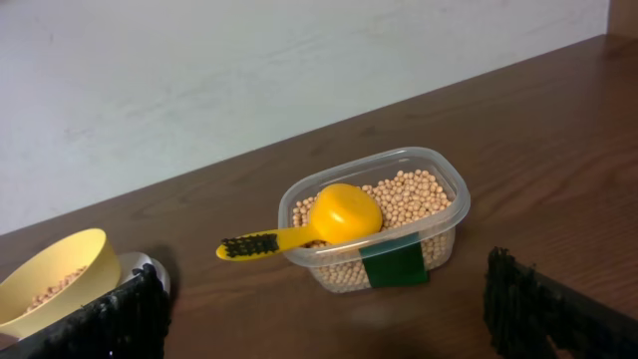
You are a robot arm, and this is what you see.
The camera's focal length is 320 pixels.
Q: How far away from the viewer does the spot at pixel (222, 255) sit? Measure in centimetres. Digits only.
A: 21.0
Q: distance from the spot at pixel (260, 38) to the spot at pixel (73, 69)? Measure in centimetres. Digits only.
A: 31.3
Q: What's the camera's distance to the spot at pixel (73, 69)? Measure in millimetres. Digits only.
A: 528
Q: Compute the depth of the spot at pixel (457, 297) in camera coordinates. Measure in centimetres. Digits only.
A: 25.7
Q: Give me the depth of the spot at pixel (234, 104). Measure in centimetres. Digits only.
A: 58.0
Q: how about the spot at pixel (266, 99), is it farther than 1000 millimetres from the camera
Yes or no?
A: no
